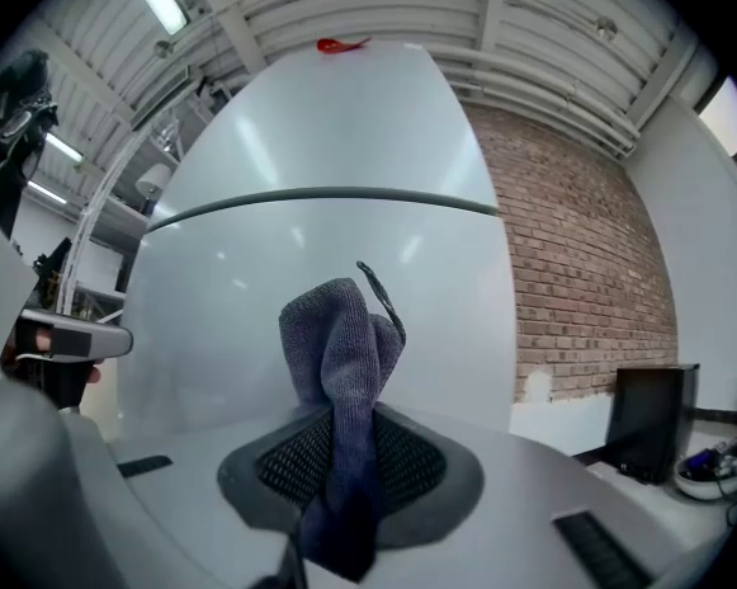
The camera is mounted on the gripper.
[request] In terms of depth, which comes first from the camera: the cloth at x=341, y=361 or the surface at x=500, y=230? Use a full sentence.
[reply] Between the cloth at x=341, y=361 and the surface at x=500, y=230, the lens is nearest to the cloth at x=341, y=361.
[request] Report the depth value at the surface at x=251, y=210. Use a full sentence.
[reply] The z-distance from the camera to the surface at x=251, y=210 is 0.171 m.
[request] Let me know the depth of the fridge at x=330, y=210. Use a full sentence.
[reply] The picture puts the fridge at x=330, y=210 at a depth of 0.166 m.
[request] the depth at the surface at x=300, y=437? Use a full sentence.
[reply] The camera sees the surface at x=300, y=437 at a depth of 0.067 m.
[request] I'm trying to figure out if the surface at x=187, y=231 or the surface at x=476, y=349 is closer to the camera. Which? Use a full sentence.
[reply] Of the surface at x=187, y=231 and the surface at x=476, y=349, the one in front from the camera's view is the surface at x=476, y=349.
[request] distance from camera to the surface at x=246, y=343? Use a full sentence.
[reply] The surface at x=246, y=343 appears at a camera distance of 0.141 m.
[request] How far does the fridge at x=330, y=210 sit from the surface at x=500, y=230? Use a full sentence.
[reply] The surface at x=500, y=230 and the fridge at x=330, y=210 are 0.157 m apart.
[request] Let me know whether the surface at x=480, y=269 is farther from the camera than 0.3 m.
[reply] No.
